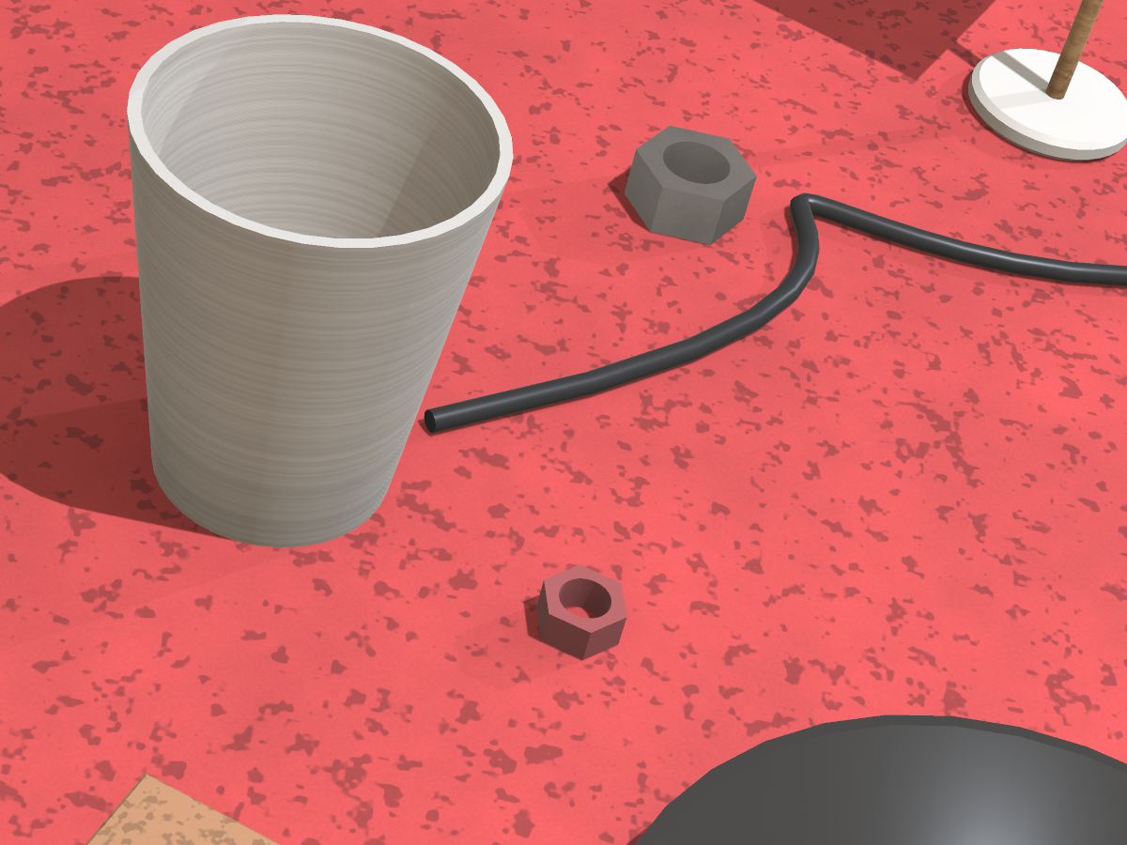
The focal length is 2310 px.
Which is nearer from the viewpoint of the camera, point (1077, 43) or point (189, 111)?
point (189, 111)

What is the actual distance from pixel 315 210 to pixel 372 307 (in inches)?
3.10

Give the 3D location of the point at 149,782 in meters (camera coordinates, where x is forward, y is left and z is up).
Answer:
(0.465, 0.083, -0.072)

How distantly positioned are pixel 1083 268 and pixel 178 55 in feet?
1.006

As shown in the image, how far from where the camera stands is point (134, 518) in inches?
22.16

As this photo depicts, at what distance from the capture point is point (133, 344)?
608 millimetres

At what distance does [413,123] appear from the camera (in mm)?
554

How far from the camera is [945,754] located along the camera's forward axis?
1.736 ft

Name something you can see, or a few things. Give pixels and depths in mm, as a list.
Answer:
- cup (291,318): 502 mm

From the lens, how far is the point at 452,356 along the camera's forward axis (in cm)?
62.9

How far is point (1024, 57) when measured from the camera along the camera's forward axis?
2.581 feet

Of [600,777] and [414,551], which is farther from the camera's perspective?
[414,551]

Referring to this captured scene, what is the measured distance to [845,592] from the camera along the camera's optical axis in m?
0.592

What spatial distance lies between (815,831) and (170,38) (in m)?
0.338

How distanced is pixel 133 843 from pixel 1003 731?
0.202 m

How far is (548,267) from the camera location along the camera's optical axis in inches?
26.22

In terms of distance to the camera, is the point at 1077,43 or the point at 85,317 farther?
the point at 1077,43

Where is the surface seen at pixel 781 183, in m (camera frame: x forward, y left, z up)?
(0.719, -0.068, 0.074)
